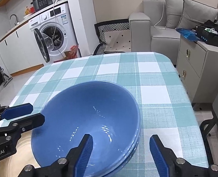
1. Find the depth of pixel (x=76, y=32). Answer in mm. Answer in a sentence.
The depth at pixel (x=76, y=32) is 1333 millimetres.
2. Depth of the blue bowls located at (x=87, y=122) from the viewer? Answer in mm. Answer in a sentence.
In this image, the depth of the blue bowls located at (x=87, y=122) is roughly 220 millimetres.
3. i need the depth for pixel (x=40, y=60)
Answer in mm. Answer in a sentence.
Measured from the camera, pixel (x=40, y=60) is 1722 millimetres away.
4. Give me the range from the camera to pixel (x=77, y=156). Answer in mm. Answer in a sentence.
The picture puts pixel (x=77, y=156) at a depth of 77 millimetres.
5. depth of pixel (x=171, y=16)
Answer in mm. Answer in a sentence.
The range from the camera to pixel (x=171, y=16) is 1172 millimetres.
